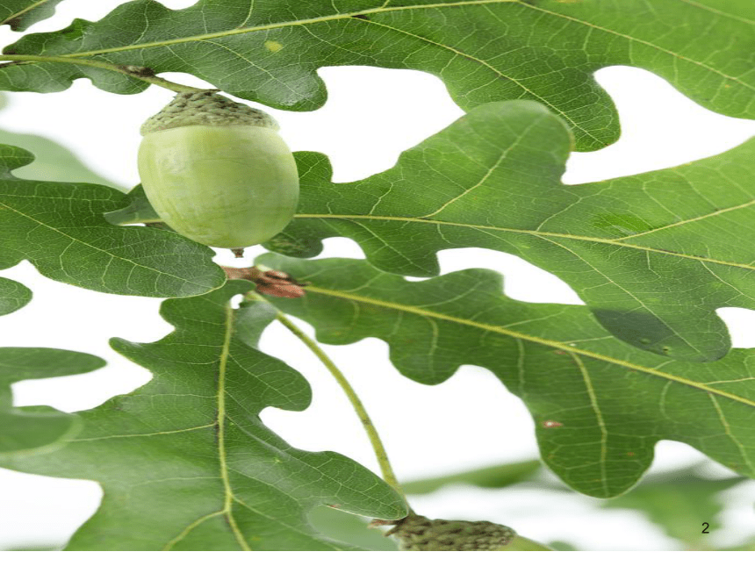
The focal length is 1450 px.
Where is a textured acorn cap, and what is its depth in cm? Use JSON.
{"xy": [206, 113], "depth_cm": 16.1}
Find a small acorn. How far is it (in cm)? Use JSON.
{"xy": [219, 171], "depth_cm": 15.8}
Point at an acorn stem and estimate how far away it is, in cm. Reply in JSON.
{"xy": [344, 387], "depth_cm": 19.3}
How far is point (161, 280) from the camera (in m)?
0.17
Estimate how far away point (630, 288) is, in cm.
17.0
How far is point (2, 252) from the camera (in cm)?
17.1
